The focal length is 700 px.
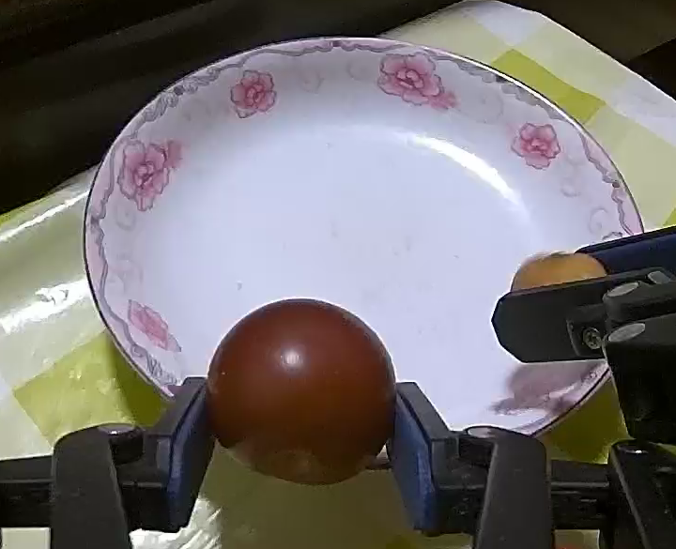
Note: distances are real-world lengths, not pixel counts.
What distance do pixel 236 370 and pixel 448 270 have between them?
0.400ft

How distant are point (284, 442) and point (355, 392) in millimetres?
16

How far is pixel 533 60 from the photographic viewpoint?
32.6cm

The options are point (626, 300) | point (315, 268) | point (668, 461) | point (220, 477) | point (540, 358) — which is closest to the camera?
point (668, 461)

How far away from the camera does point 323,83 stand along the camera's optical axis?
0.897 feet

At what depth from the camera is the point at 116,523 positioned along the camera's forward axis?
77mm

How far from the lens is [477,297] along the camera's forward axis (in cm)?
23.1

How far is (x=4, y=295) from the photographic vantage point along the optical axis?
0.217 metres

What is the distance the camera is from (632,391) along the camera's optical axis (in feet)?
0.342

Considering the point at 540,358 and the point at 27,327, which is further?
the point at 27,327

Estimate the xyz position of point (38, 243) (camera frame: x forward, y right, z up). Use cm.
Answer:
(22.9, -10.5, 1.0)

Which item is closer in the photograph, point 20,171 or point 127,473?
point 127,473

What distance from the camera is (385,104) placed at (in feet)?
0.908

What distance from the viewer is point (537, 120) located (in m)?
0.256

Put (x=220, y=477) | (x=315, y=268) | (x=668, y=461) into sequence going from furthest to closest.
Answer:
1. (x=315, y=268)
2. (x=220, y=477)
3. (x=668, y=461)

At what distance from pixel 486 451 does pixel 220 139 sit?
0.183 meters

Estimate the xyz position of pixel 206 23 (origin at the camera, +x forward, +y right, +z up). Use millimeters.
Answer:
(264, -52, 100)

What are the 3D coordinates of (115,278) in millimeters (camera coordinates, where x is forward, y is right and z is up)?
(198, -65, -2)

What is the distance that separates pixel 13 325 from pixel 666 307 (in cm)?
19.2

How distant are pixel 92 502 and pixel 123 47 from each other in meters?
0.209

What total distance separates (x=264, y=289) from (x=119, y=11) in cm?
12.2

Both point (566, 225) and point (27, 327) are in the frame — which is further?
point (566, 225)

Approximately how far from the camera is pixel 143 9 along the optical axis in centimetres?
24.8
